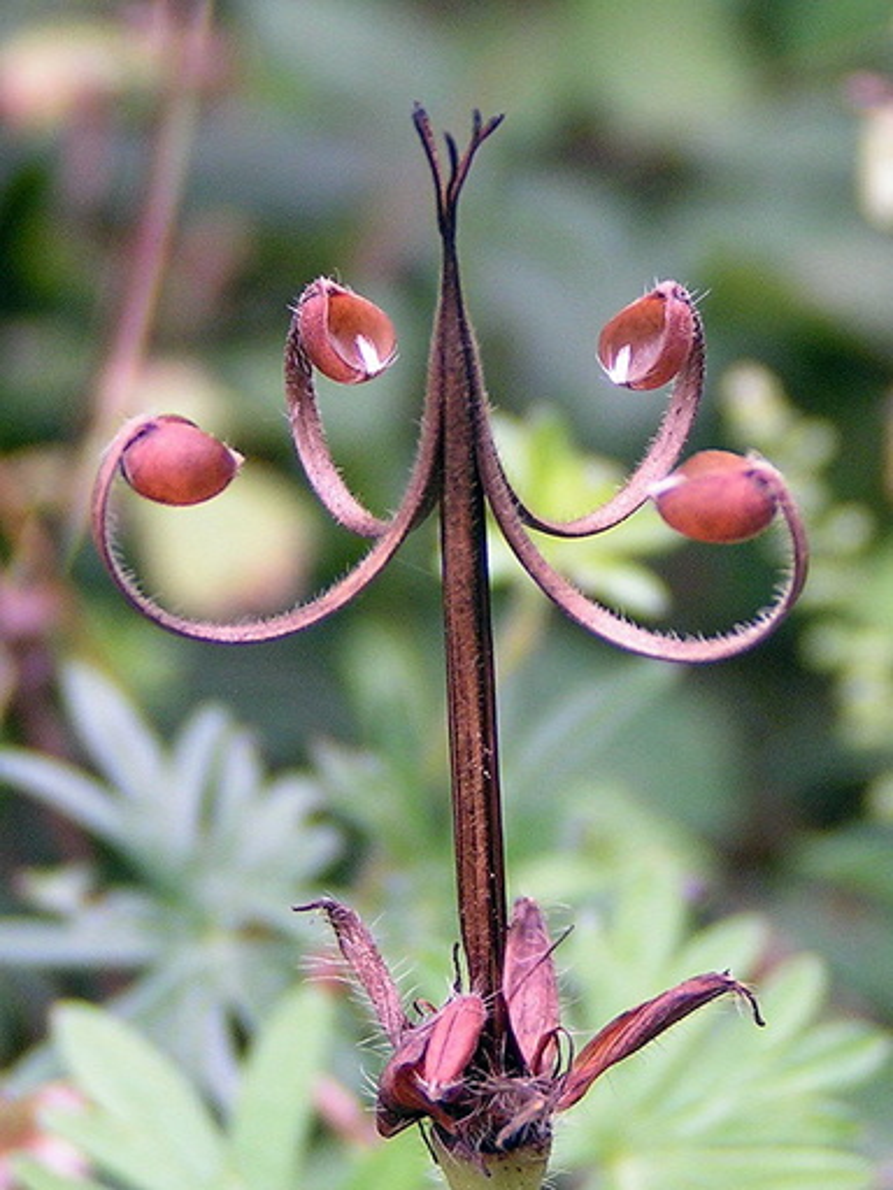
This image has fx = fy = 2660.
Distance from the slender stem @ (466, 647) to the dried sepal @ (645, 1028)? 1.5 cm
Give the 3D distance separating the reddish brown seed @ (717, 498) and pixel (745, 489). 0.1 cm
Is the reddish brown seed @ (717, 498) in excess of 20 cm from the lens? Nope
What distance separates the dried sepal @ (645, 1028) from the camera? 9.5 cm
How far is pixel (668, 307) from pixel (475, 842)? 2.0 cm
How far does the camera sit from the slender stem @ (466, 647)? 9.3 cm
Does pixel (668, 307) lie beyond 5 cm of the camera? Yep
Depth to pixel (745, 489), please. 9.1 cm
